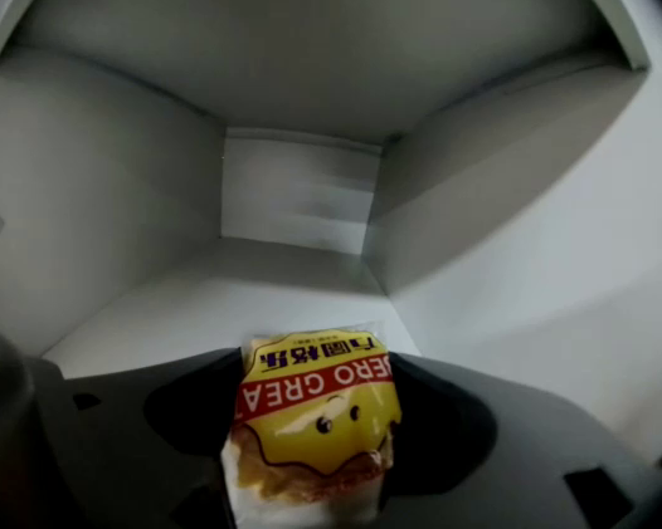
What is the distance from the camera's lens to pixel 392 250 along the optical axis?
0.24m

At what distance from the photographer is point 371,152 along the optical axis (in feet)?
1.01

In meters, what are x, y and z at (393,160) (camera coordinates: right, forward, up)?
(0.094, 0.256, 0.153)

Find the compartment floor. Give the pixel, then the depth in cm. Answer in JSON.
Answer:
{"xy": [222, 289], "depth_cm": 19.3}

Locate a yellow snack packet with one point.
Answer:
(312, 427)

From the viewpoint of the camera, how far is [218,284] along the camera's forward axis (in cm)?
20.0

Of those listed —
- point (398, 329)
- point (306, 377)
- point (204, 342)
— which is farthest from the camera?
point (398, 329)

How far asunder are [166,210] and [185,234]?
0.05 m

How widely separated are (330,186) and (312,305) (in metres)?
0.23

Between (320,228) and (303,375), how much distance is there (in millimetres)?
310

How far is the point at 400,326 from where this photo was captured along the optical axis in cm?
19.2

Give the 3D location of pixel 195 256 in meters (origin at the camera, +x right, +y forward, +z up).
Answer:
(-0.204, 0.247, 0.011)

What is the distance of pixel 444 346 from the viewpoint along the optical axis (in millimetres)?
125

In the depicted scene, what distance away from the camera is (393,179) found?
25.5 cm

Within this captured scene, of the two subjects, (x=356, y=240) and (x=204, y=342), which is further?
(x=356, y=240)

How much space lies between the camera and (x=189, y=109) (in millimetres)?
168

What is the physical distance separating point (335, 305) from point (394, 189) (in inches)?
6.93

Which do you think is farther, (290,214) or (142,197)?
(290,214)

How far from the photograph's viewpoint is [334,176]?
1.062 ft
